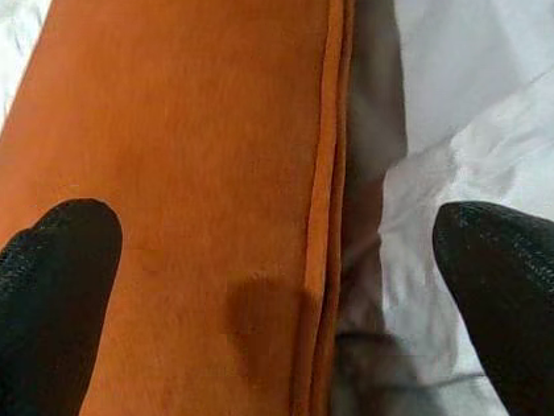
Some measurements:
**How far is point x=164, y=60 to point x=369, y=398 in cm?**
13.7 centimeters.

**How far is point x=17, y=394 to point x=203, y=225 in cm?**
10.8 centimeters.

**How far is point x=534, y=24 to point x=524, y=21 in cm?**
0.5 centimeters.

**Camera-to-point x=534, y=24 range in cm?**
18.1 centimeters.

**Which is nearest the camera out of point x=348, y=124 and point x=203, y=225?**
Point x=203, y=225.

**Point x=17, y=394 is how far from the camera in cm?**
6.2 centimeters.

**Depth estimate for point x=524, y=21, please. Report lengths in cm.**
18.4 centimeters.

**From this vantage point, how far off is point x=369, y=398 in cm?**
17.7 centimeters.

